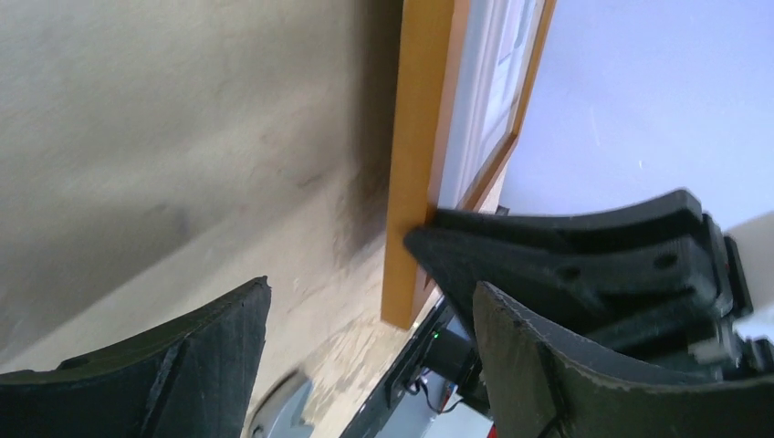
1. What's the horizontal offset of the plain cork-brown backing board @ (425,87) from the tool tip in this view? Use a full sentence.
In the left-right direction, the plain cork-brown backing board @ (425,87) is displaced from the claw by 2.2 cm right.
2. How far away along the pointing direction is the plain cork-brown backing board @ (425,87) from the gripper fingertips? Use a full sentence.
In the pointing direction, the distance still to close between the jaws and the plain cork-brown backing board @ (425,87) is 6.8 cm.
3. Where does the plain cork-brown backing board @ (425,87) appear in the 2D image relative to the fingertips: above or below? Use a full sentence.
The plain cork-brown backing board @ (425,87) appears above the fingertips in the 2D image.
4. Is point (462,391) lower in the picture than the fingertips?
Yes.
